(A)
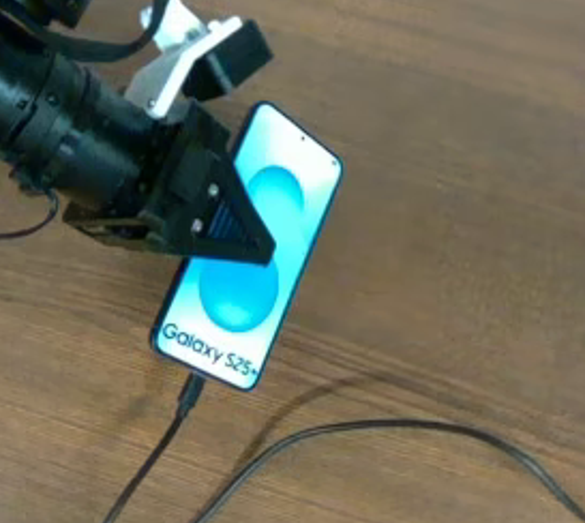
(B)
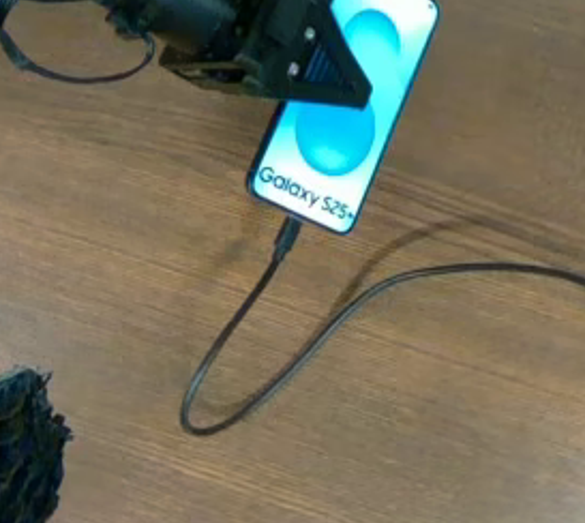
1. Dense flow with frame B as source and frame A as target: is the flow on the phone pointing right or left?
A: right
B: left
B
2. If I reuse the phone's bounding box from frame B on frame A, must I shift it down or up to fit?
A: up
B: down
B
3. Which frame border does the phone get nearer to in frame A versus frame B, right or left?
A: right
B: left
B
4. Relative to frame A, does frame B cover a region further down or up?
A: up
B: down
B
